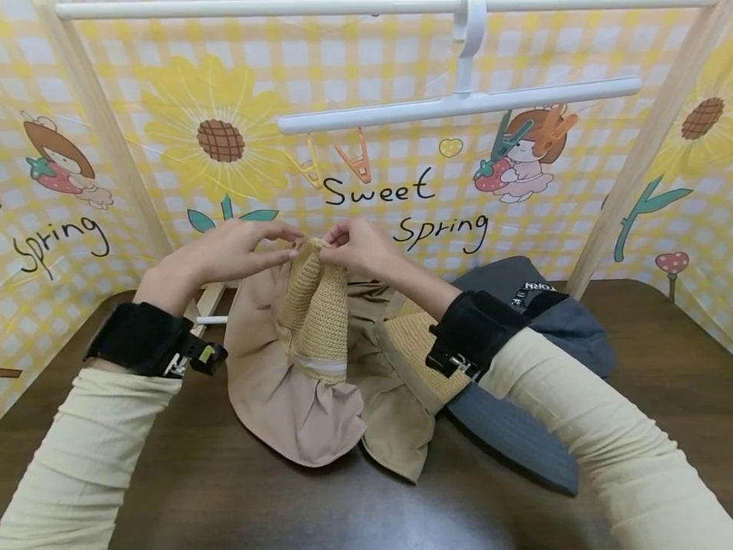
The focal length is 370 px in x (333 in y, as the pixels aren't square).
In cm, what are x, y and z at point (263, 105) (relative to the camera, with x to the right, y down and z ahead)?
(-11.9, -21.6, 42.5)

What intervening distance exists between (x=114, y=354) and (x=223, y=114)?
1.051 ft

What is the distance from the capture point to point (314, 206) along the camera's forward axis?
53.7 centimetres

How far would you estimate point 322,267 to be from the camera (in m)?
0.424

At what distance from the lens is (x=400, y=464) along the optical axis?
403 mm

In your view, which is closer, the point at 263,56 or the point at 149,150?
the point at 263,56

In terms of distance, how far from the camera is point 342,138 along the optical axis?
45.8 cm

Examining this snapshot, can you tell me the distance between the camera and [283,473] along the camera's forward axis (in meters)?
0.409

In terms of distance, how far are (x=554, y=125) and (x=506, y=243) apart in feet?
0.847

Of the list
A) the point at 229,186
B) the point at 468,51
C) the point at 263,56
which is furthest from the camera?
the point at 229,186

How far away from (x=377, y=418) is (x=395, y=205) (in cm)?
32.6

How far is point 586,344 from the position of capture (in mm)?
504

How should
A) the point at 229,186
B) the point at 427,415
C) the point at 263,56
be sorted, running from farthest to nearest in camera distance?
1. the point at 229,186
2. the point at 427,415
3. the point at 263,56

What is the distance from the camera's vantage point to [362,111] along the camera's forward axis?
36.5 cm

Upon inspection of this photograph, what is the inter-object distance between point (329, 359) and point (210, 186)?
0.309m

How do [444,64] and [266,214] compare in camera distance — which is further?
[266,214]

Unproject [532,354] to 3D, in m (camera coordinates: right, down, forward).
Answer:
(0.123, 0.066, 0.279)

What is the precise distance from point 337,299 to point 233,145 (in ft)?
0.834

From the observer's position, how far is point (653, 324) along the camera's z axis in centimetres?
61.1

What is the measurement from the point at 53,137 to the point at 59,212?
15.8cm

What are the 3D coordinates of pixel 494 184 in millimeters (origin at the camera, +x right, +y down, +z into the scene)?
(192, -151, 562)

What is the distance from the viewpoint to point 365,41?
1.267 feet
